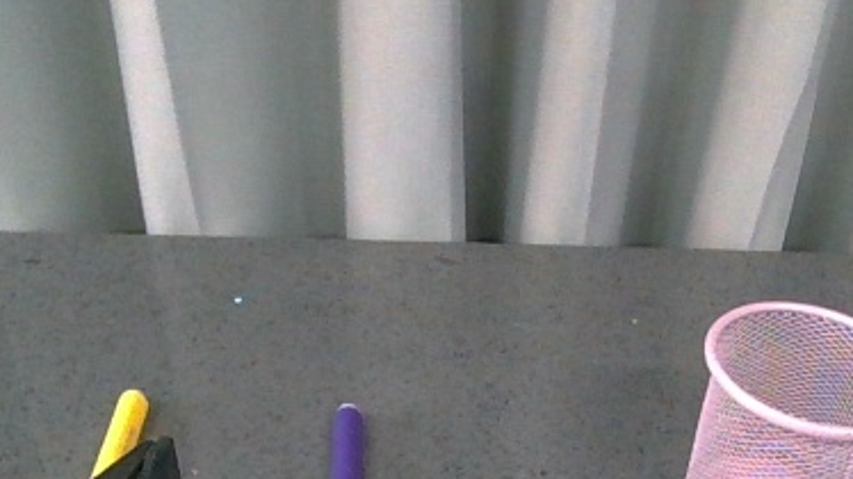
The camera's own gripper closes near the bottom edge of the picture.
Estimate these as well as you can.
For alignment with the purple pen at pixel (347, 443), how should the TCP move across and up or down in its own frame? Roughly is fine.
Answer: 6 centimetres to the left, 23 centimetres down
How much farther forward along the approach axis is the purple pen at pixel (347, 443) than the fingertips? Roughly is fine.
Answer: around 28 centimetres
